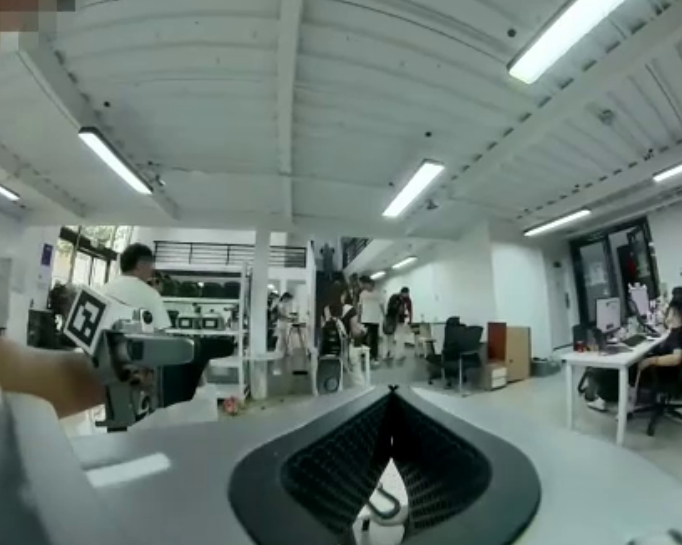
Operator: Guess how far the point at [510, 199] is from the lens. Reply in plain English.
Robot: From the viewpoint of this photo, the point at [510, 199] is 331.4 centimeters away.
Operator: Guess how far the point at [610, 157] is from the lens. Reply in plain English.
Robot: From the viewpoint of this photo, the point at [610, 157] is 179.5 centimeters away.
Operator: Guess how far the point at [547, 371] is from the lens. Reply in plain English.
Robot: From the viewpoint of this photo, the point at [547, 371] is 317.5 centimeters away.
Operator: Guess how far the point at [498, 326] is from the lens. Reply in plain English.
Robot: From the viewpoint of this photo, the point at [498, 326] is 351.4 centimeters away.
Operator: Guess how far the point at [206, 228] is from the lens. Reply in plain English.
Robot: From the viewpoint of this photo, the point at [206, 228] is 414.7 centimeters away.
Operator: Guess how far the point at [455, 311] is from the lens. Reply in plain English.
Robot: From the viewpoint of this photo, the point at [455, 311] is 467.0 centimeters away.
